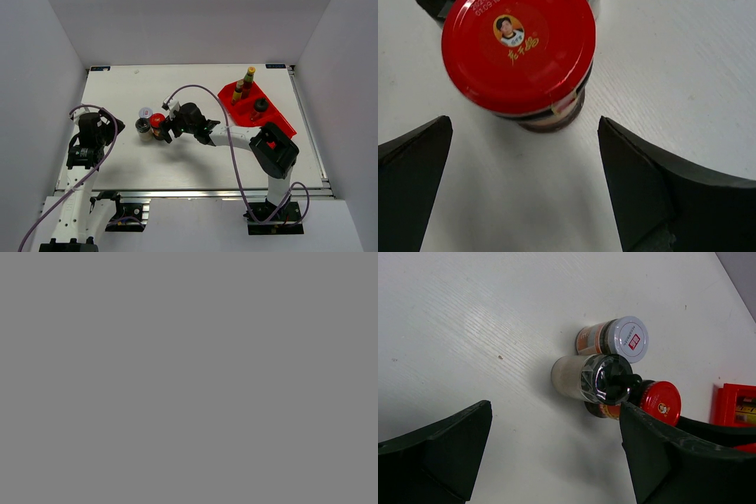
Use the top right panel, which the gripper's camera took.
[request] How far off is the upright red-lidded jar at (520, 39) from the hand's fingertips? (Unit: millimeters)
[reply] 53 millimeters
